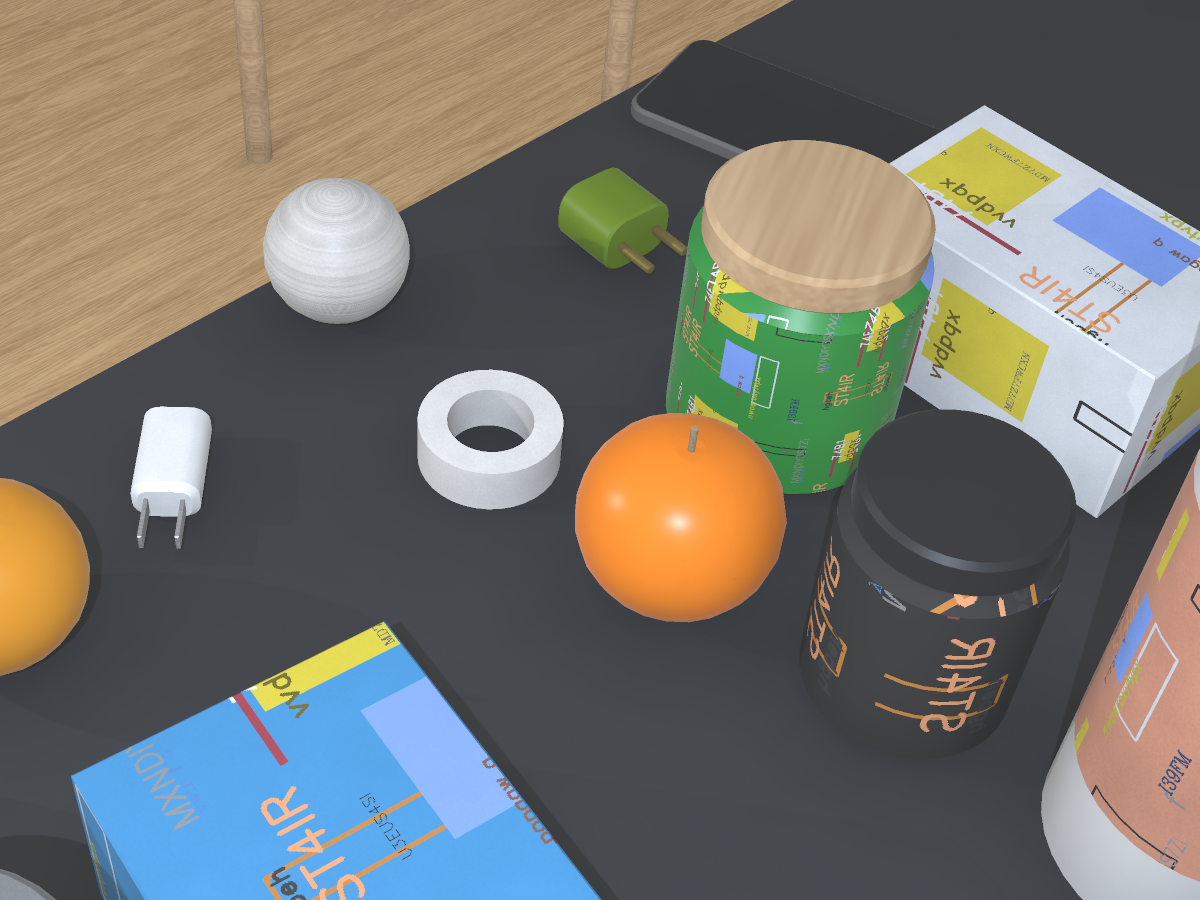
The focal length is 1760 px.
The range from the camera to the jar at x=936, y=582 is five hundred sixteen millimetres.
The estimated depth of the box at x=1057, y=304 from the camera is six hundred thirty-two millimetres.
For the point at x=1055, y=320 versus the point at x=854, y=114, the deeper object is the point at x=854, y=114.
Comparing how far the point at x=419, y=762 and the point at x=718, y=3 are from the camera, the farther is the point at x=718, y=3.
By my estimate, the point at x=142, y=56 is two thousand twenty-seven millimetres from the camera.
Relative to the camera, the point at x=298, y=226 sits at a depth of six hundred sixty-five millimetres.
